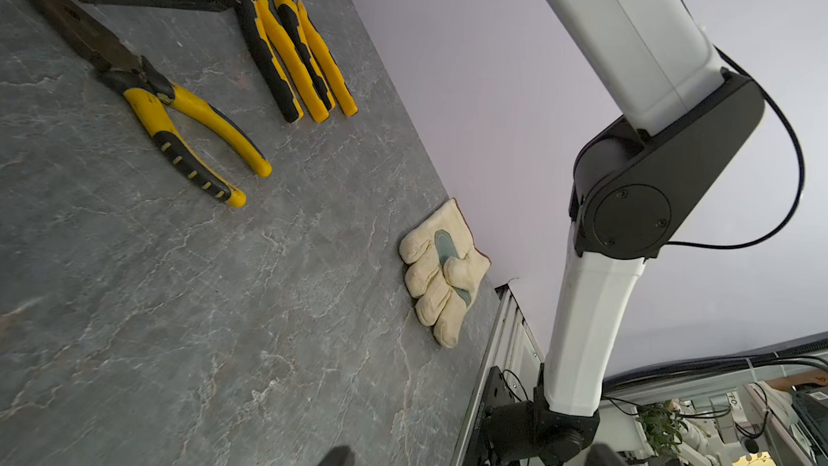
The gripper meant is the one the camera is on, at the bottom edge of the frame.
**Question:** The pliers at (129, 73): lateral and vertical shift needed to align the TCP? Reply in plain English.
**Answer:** It needs 20.9cm to the left and 8.3cm up.

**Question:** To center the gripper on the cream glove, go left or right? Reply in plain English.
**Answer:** From what I can see, left.

